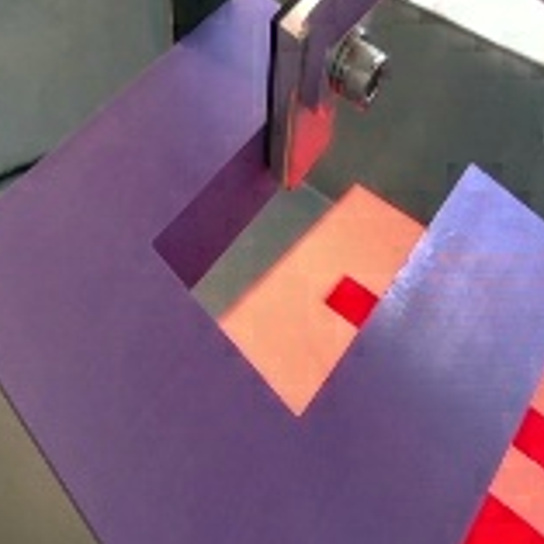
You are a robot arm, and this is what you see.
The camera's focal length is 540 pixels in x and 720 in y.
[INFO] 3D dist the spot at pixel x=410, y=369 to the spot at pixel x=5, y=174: 35.1 centimetres
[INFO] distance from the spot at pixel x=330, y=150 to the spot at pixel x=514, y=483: 30.1 centimetres
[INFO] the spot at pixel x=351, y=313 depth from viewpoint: 35.3 centimetres
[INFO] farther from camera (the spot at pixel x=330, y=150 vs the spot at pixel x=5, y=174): the spot at pixel x=330, y=150
